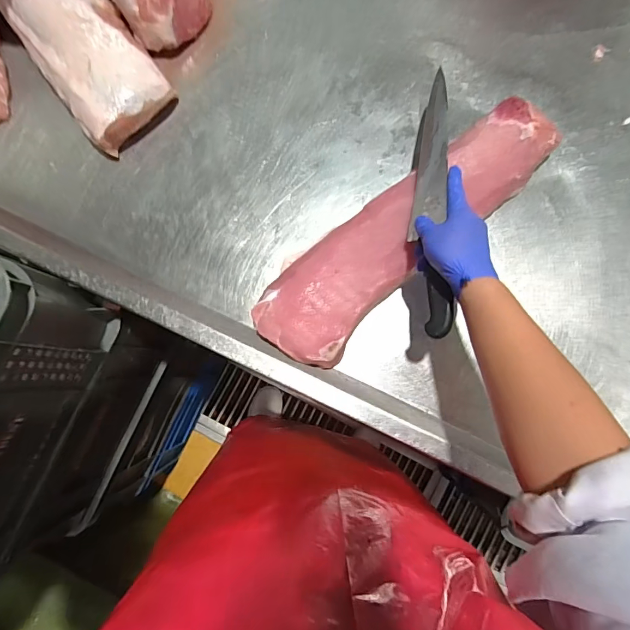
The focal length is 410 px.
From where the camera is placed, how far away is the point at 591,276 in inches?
22.78

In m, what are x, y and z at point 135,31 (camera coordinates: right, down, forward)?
(-0.257, -0.405, 0.631)

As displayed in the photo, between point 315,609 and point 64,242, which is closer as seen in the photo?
point 315,609

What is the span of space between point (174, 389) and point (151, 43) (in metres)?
0.710

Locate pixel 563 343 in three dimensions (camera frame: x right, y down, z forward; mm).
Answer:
(352, 40, 566)

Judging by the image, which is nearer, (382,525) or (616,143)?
(382,525)

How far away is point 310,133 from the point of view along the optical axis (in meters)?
0.630

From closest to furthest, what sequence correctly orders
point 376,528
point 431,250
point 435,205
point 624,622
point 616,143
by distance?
1. point 624,622
2. point 376,528
3. point 431,250
4. point 435,205
5. point 616,143

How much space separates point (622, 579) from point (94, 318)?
27.79 inches

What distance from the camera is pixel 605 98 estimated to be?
607 millimetres

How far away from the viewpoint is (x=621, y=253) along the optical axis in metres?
0.581

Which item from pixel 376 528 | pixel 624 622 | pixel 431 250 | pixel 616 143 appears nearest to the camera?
pixel 624 622

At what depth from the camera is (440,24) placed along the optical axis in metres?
0.640

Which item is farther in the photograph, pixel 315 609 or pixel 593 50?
pixel 593 50

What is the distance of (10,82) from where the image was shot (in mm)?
655

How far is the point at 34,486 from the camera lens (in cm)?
64.4

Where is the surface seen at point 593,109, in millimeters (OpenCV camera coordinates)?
(412, -303, 607)

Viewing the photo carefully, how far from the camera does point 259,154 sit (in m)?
0.629

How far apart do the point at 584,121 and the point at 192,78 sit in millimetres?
588

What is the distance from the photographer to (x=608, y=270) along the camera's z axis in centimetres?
57.9

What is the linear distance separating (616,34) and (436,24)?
0.879ft

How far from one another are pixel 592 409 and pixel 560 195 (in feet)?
1.303

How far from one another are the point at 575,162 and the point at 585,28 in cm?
20.9
